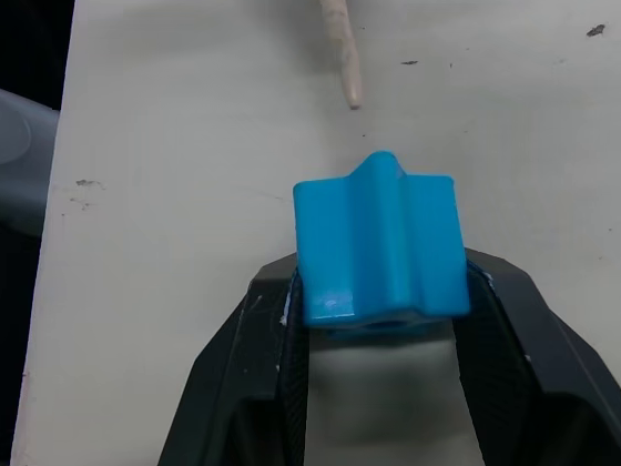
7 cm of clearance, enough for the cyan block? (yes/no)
yes
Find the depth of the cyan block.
7.3 cm
